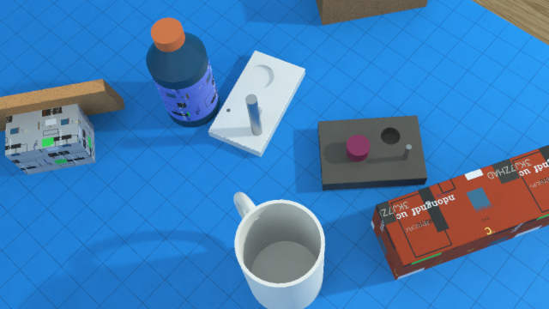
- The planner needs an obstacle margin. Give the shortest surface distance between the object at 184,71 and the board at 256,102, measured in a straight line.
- Roughly 6 mm
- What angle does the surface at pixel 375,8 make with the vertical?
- Roughly 0°
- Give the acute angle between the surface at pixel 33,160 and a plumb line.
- Roughly 0°
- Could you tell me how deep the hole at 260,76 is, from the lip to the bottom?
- Roughly 4 mm
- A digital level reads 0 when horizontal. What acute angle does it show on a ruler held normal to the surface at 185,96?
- Roughly 0°
